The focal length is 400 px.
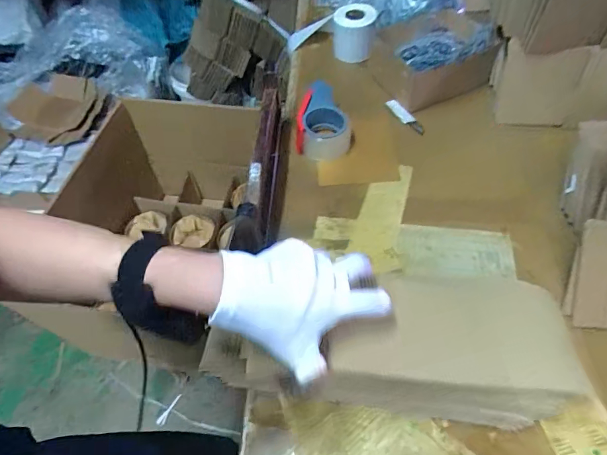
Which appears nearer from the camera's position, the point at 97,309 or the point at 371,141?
the point at 97,309

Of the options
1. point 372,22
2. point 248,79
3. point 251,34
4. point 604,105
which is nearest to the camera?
point 604,105

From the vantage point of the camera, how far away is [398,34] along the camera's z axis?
2.810ft

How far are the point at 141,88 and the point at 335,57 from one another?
1.02 metres

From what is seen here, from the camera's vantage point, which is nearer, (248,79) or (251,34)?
(251,34)

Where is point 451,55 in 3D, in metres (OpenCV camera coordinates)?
(0.274, -0.317, 0.744)

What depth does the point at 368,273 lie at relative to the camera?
398 millimetres

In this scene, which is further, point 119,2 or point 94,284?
point 119,2

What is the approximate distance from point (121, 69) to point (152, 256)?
1.52m

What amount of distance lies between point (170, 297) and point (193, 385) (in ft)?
3.63

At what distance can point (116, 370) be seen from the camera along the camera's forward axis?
1.40 metres

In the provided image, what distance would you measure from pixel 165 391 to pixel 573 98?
1.32 metres

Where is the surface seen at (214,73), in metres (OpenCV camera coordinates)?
(-0.318, -0.551, 1.434)

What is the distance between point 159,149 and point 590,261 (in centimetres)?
96.2

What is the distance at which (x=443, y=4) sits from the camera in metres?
0.86

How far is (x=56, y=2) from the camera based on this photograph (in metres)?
1.72

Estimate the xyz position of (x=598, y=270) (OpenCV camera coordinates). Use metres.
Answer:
(0.368, 0.054, 0.503)

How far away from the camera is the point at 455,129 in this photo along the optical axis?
0.74 meters

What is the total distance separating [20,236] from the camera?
1.056ft

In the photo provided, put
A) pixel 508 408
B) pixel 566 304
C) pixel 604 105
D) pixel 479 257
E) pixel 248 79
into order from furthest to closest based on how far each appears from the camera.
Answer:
1. pixel 248 79
2. pixel 604 105
3. pixel 479 257
4. pixel 566 304
5. pixel 508 408

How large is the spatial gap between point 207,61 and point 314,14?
0.52 meters

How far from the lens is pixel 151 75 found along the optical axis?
155.4 cm

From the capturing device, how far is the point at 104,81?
163.5cm
